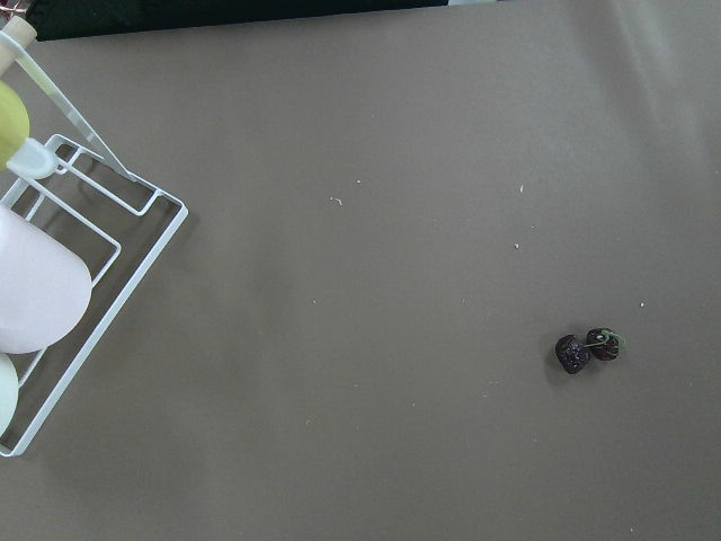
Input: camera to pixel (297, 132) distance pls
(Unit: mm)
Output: 475 millimetres
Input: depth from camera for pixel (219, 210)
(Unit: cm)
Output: 45.0 centimetres
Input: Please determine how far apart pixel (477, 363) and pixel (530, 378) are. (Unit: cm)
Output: 4.5 centimetres
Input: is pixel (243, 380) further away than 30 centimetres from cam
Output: yes
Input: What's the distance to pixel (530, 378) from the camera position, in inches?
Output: 16.9 inches
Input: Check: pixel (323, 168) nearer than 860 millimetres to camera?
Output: yes
